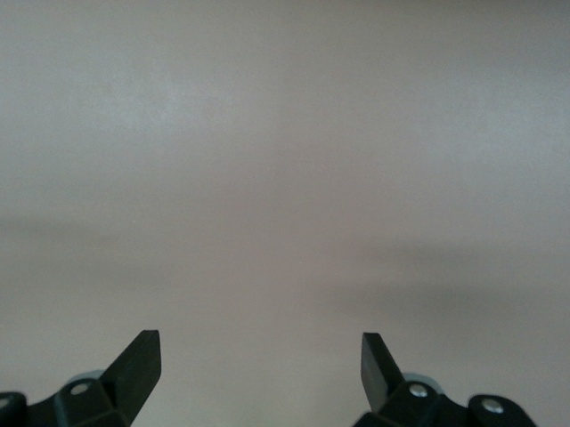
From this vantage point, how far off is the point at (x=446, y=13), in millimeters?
Depth: 494 millimeters.
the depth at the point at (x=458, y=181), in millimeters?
Roughly 534 millimeters from the viewpoint.
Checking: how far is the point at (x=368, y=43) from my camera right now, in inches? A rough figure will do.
Around 20 inches.
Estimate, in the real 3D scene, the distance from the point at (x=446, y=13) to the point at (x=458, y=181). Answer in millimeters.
Close to 245 millimeters.
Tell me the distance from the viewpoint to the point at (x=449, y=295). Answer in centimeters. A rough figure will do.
The camera is 57 centimeters from the point at (x=449, y=295).
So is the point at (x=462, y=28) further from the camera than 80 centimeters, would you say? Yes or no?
No
